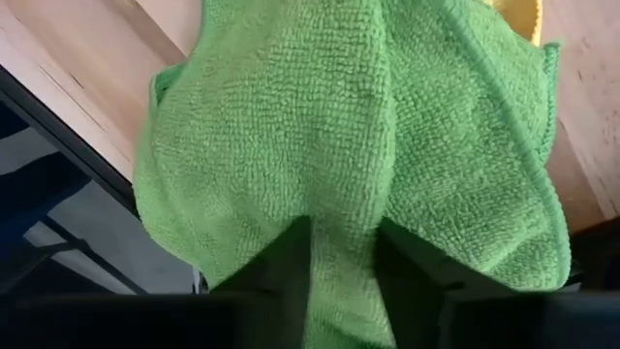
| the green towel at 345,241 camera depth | 10.8 centimeters |
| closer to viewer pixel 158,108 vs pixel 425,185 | Pixel 425,185 |
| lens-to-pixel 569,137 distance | 16.4 centimeters |
